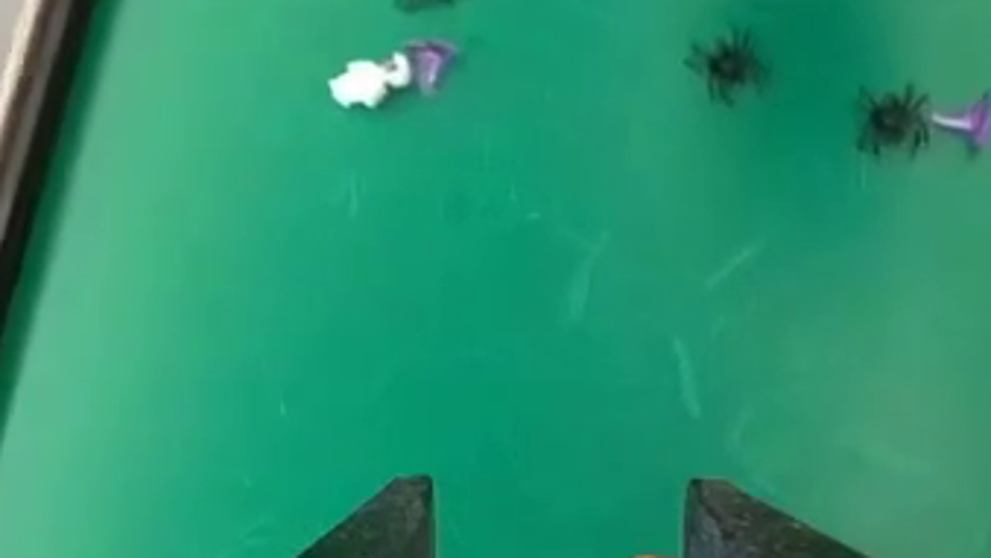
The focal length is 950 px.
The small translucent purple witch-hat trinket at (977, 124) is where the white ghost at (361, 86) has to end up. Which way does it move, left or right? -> Right
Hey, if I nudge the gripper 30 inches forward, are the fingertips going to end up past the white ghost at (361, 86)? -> Yes
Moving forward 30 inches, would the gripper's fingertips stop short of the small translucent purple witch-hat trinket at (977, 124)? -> No
